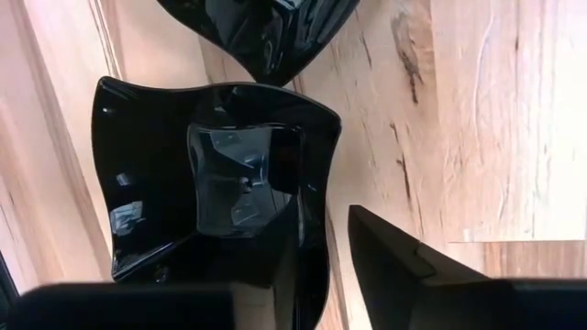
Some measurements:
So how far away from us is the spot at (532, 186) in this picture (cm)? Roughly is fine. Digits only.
10

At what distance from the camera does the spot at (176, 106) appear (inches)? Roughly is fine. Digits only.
4

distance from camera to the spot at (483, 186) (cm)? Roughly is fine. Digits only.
11

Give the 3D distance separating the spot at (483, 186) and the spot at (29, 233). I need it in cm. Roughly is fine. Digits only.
25

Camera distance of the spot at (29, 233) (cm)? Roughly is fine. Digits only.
19

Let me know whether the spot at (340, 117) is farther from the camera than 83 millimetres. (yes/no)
Yes

